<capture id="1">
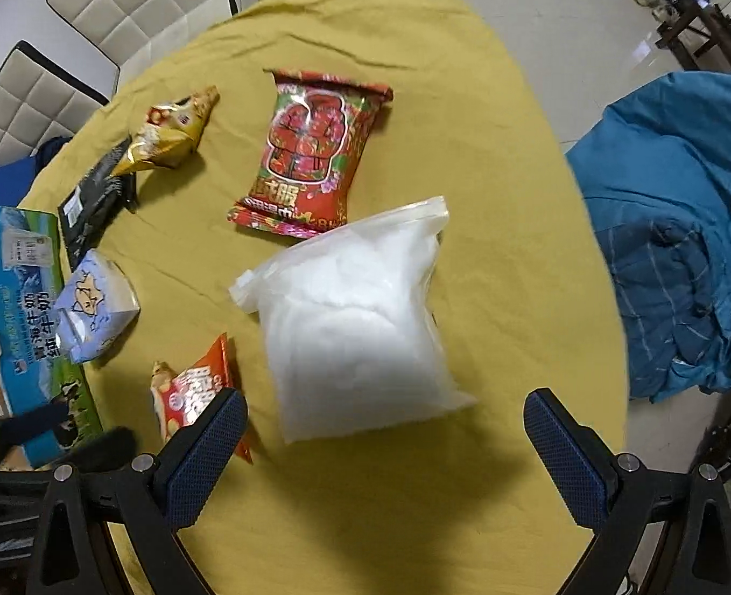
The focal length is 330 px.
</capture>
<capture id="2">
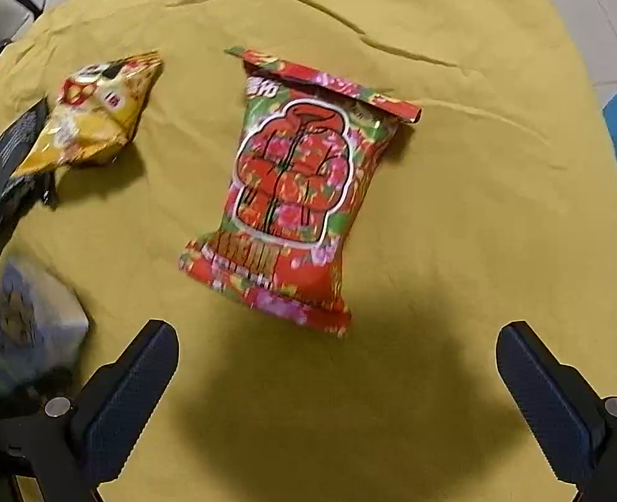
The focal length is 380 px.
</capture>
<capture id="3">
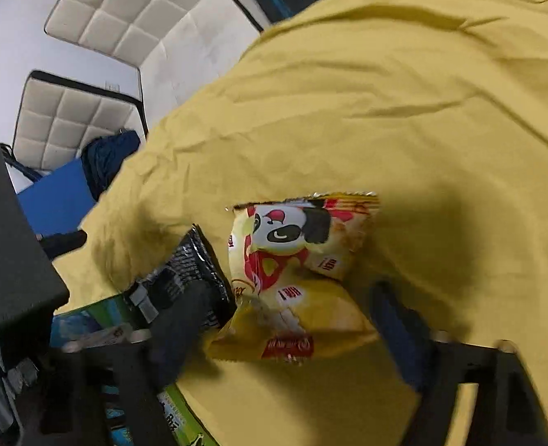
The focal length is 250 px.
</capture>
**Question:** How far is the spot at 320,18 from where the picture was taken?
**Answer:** About 112 mm.

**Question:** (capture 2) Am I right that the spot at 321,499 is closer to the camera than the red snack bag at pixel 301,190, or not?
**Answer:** No.

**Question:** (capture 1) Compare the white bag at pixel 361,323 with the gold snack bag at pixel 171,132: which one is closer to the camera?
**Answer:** The white bag.

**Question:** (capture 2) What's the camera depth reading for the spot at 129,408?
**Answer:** About 80 mm.

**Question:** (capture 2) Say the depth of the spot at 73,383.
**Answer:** About 210 mm.

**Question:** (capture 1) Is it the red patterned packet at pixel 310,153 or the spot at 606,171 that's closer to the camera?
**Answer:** The red patterned packet at pixel 310,153.

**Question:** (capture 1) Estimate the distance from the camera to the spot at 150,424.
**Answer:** About 222 mm.

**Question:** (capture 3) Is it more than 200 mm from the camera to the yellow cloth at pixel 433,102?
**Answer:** No.

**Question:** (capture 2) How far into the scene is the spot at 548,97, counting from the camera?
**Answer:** About 139 mm.

